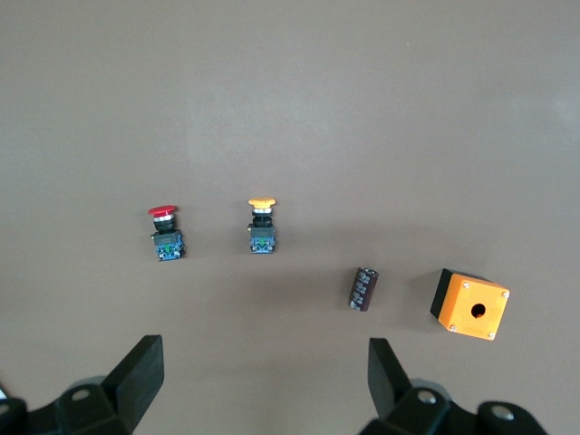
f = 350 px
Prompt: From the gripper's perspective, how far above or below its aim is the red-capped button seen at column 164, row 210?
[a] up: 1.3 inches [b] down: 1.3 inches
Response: [a]

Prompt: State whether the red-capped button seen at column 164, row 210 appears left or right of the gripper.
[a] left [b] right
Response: [a]

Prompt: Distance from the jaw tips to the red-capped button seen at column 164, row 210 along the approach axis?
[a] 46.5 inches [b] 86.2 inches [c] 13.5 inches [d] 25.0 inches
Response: [c]

